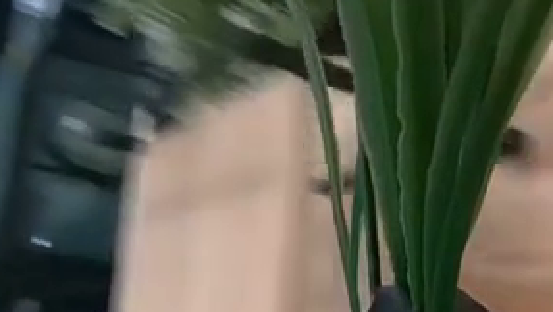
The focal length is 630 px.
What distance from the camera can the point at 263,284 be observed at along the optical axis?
0.270m

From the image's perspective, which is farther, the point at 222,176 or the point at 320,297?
the point at 222,176

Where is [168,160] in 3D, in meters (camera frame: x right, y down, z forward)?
(-0.062, 0.004, 0.389)

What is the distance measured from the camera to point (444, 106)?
0.290ft

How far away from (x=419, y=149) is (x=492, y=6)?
23mm

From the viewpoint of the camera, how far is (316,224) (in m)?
0.257

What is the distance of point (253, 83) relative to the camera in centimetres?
31.0

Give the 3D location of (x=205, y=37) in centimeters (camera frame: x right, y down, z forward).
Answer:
(-3.4, -5.9, 32.7)

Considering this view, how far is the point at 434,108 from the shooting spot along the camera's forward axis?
0.298ft

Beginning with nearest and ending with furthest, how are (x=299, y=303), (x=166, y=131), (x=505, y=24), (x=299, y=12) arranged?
(x=505, y=24), (x=299, y=303), (x=299, y=12), (x=166, y=131)

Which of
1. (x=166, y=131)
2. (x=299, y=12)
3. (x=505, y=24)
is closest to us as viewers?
(x=505, y=24)

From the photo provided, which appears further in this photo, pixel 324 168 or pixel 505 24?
pixel 324 168

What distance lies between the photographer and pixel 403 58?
0.300ft

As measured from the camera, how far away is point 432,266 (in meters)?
0.092

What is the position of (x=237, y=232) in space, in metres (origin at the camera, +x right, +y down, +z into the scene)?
(-0.017, 0.036, 0.302)

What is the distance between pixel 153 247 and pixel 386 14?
0.322m

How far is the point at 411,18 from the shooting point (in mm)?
90

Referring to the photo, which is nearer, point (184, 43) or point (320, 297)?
point (320, 297)

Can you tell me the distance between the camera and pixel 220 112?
0.336 m

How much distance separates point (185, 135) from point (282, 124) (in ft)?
0.340

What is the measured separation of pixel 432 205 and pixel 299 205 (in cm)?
16.7

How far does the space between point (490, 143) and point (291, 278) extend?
174 millimetres

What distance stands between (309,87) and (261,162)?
0.043 m
